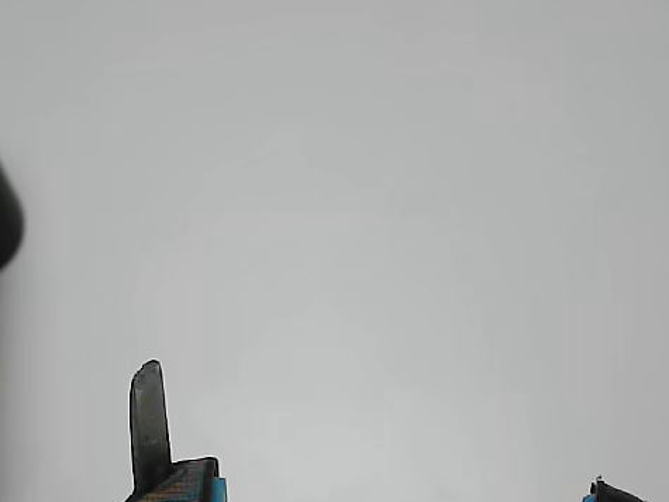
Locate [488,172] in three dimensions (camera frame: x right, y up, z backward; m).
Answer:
(0.055, 0.028, -0.347)

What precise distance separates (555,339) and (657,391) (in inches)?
1.55

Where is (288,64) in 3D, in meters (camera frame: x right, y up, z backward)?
(-0.018, 0.073, -0.373)

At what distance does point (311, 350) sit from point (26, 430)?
98 mm

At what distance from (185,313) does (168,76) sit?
0.103 metres

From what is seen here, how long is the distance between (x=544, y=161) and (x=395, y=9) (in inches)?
3.63

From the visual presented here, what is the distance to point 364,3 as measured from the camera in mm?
389

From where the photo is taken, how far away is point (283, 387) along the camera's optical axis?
1.010 feet

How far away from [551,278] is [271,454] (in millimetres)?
112

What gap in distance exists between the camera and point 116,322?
0.320 meters

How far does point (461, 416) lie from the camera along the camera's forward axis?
301 mm

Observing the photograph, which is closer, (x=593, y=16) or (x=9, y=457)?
(x=9, y=457)

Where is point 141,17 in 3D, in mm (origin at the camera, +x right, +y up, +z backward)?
(-79, 98, -388)

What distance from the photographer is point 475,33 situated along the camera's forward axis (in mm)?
380

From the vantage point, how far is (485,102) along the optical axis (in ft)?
1.191

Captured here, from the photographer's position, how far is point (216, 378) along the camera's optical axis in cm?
30.9

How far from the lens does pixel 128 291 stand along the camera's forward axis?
0.326 meters

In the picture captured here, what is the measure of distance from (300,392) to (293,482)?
0.030 metres

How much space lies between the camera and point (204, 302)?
0.323m
